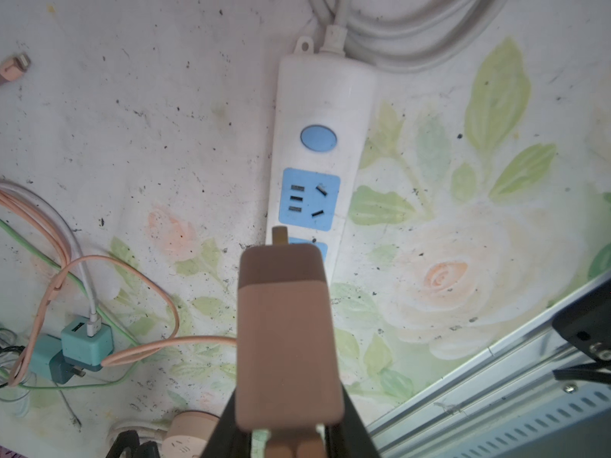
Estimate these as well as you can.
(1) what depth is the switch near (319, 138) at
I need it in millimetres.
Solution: The depth is 144 millimetres.
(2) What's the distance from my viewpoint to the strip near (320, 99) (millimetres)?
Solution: 136 millimetres from the camera.
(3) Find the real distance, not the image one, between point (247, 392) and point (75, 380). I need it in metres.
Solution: I'd say 0.42 metres.
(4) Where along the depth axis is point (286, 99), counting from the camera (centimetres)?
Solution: Roughly 14 centimetres.
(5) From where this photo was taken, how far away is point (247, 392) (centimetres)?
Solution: I'd say 7 centimetres.
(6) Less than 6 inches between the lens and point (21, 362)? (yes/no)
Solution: no
